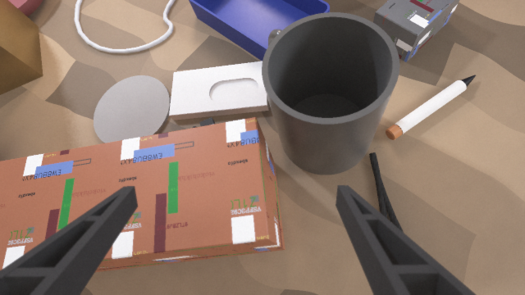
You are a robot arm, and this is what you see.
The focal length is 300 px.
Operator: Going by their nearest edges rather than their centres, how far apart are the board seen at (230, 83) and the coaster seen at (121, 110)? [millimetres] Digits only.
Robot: 4
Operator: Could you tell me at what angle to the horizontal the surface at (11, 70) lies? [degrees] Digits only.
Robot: 90
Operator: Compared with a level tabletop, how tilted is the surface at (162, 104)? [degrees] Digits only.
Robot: 0
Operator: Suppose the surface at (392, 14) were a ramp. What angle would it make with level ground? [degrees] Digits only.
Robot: 1
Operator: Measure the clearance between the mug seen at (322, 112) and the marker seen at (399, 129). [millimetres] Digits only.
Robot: 12
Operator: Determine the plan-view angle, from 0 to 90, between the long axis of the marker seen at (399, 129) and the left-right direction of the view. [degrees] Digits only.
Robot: 33
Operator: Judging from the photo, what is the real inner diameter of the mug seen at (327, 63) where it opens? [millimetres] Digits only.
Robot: 81
